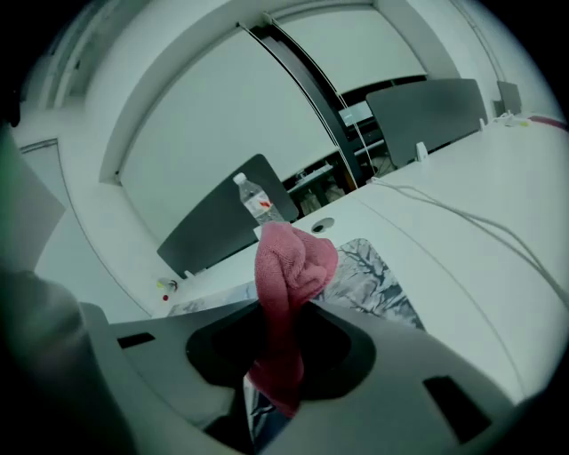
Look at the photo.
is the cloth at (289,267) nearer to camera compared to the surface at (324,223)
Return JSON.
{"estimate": true}
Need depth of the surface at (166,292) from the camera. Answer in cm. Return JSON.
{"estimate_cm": 62.2}
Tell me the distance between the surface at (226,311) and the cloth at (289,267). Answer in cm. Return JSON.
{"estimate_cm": 5.0}
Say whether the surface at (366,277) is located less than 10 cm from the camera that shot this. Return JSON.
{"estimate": false}
